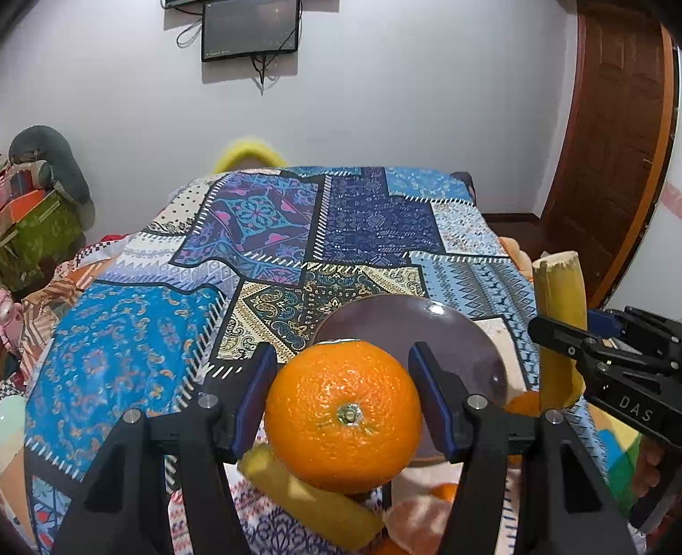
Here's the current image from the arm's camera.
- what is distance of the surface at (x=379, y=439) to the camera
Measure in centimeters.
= 7.6
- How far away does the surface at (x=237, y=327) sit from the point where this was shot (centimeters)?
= 27.8
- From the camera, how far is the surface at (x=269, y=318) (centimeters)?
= 29.4
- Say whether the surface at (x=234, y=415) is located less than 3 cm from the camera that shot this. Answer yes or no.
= no
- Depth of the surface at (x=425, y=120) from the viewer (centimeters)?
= 119.5
